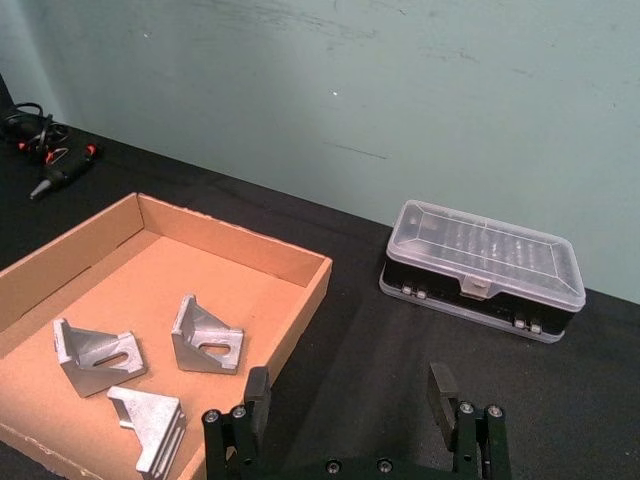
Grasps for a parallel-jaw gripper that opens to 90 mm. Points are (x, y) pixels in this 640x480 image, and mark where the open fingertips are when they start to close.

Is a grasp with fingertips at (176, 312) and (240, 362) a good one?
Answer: Yes

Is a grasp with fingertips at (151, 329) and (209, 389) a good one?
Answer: No

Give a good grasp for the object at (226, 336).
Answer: [[140, 371], [254, 321]]

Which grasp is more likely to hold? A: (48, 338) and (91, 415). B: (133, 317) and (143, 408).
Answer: A

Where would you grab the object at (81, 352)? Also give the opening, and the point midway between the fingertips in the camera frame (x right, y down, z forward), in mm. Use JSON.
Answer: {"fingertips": [[43, 411], [117, 318]], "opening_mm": 72, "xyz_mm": [-151, 76, 252]}

